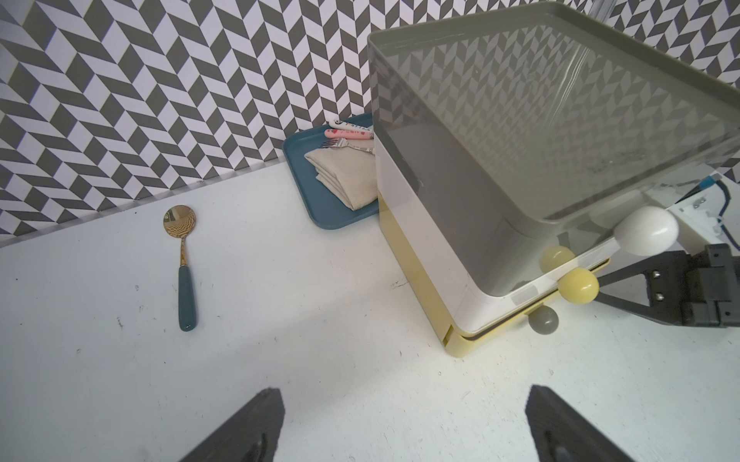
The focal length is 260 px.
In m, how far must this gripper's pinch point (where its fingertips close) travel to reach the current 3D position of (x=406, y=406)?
0.203

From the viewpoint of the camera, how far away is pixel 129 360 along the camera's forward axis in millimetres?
289

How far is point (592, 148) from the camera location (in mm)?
152

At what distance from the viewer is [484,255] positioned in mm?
156

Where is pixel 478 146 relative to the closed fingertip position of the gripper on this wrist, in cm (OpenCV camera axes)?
(5.2, -10.5, 5.9)

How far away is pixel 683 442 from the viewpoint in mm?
255

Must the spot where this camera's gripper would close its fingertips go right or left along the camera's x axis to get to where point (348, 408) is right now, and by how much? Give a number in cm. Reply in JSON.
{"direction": "left", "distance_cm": 4.3}

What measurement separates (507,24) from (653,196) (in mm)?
181

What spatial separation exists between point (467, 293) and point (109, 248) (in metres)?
0.486

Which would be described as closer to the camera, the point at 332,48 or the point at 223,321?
the point at 223,321

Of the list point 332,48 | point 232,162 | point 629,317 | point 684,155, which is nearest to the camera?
point 684,155

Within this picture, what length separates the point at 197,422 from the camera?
258 mm

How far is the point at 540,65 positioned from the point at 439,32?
83 millimetres

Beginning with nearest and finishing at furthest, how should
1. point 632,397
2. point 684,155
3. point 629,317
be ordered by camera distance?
point 684,155 → point 632,397 → point 629,317

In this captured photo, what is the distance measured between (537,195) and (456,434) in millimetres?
234

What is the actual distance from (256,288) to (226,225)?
4.77 inches

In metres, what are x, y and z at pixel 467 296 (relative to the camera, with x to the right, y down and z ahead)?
(0.059, 0.037, 0.199)

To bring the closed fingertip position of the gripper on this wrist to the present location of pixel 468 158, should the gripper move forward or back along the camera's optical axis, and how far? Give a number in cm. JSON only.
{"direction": "forward", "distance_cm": 4.3}

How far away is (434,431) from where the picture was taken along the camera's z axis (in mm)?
257

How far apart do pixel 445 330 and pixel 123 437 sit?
33.5cm

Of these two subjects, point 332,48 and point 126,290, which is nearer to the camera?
point 126,290

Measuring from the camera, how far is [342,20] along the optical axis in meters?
0.379

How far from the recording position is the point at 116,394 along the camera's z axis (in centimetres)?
27.2

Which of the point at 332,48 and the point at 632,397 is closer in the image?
the point at 632,397

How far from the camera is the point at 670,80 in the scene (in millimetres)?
188

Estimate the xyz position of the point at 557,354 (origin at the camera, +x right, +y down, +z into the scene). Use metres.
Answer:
(0.190, 0.116, 0.296)

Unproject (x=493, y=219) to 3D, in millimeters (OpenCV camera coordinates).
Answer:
(55, -13, 137)
